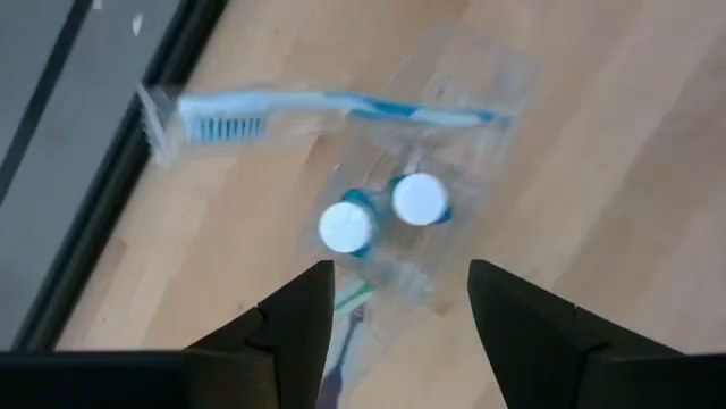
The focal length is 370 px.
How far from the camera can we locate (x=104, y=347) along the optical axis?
0.958 feet

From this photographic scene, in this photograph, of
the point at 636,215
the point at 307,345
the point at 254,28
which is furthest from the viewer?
the point at 254,28

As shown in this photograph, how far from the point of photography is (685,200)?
0.22 metres

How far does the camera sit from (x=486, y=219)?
0.24 meters

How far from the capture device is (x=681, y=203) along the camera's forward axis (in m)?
0.22

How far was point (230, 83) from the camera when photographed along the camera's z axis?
26.6cm

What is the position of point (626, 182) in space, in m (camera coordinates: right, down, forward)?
(0.160, -0.016, 0.223)

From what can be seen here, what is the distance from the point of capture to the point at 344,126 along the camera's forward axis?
0.25 metres

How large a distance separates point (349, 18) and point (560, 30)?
136 millimetres

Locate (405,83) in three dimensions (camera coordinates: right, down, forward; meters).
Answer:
(0.026, -0.083, 0.245)

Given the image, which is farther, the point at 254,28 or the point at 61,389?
the point at 254,28

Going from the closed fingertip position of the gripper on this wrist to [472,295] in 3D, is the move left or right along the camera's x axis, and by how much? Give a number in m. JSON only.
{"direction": "right", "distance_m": 0.020}

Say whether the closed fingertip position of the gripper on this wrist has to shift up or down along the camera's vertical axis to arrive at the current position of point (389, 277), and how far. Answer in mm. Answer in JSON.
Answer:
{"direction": "down", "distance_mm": 28}

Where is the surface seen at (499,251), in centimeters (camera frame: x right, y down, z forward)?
(8.7, 2.8, 23.8)

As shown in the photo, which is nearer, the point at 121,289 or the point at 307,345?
the point at 307,345

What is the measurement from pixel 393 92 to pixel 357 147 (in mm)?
43

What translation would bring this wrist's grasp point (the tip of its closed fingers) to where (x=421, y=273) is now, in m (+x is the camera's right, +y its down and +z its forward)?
(0.027, 0.024, 0.137)

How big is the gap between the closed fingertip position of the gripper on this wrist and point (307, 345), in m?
0.04

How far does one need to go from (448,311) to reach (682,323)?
139 millimetres

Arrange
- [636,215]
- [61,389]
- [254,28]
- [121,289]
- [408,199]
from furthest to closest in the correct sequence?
1. [121,289]
2. [254,28]
3. [636,215]
4. [408,199]
5. [61,389]

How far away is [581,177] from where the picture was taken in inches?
8.97

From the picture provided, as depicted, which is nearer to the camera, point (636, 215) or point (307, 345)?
point (307, 345)

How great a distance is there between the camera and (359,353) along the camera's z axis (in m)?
0.26

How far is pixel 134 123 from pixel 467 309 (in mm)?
265

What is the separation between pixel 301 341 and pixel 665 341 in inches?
9.94

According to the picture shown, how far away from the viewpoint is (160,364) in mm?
35
